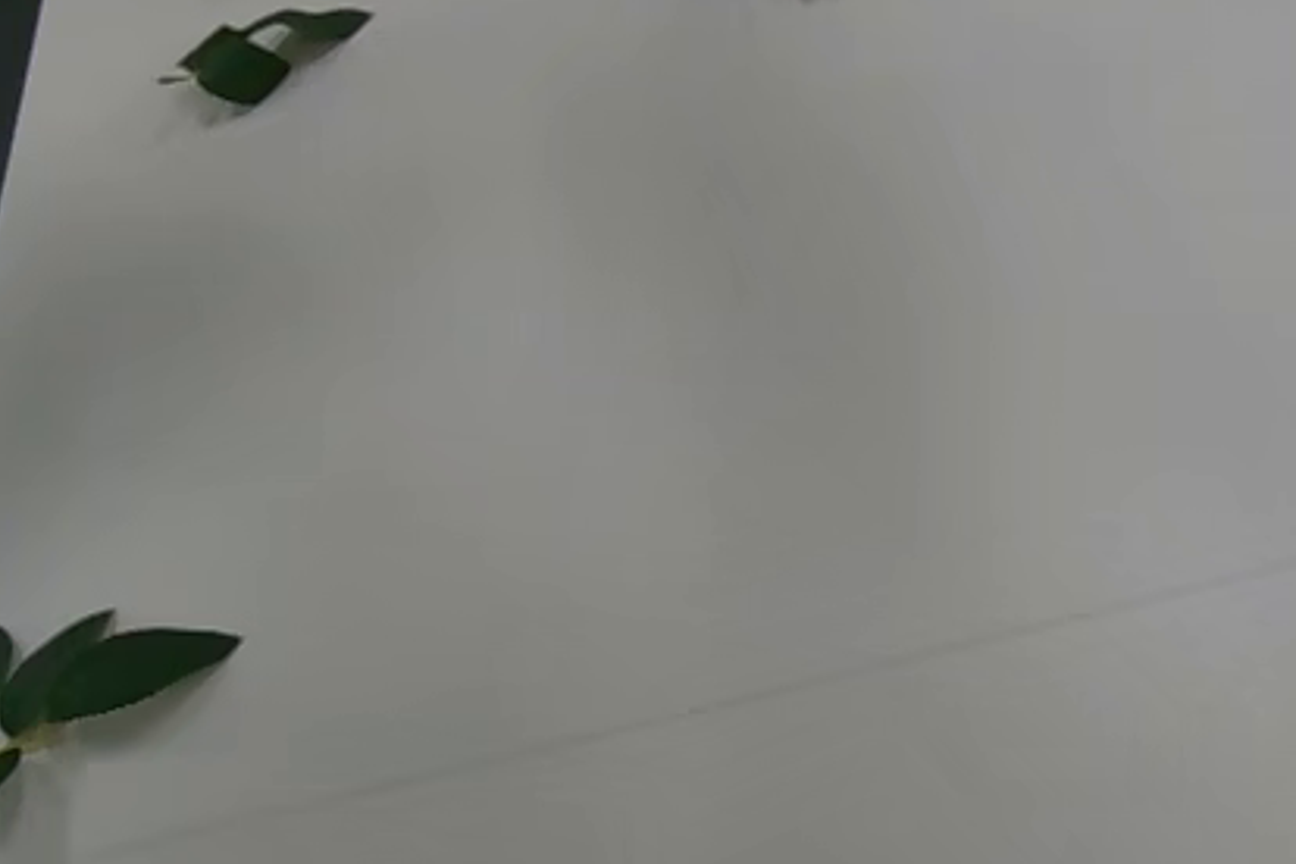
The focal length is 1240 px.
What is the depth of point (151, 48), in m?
0.717
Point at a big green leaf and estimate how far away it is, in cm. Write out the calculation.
Pixel: (123, 671)
Opposite edges: (48, 702), (209, 633)
Apparent span = √((209 − 48)² + (702 − 633)²) = 175 px
Physical span ≈ 6.9 cm
Depth = focal length × physical span ÷ apparent span = 1240 × 6.9 ÷ 175 = 48.9 cm
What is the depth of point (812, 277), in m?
0.492
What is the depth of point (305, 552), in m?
0.489
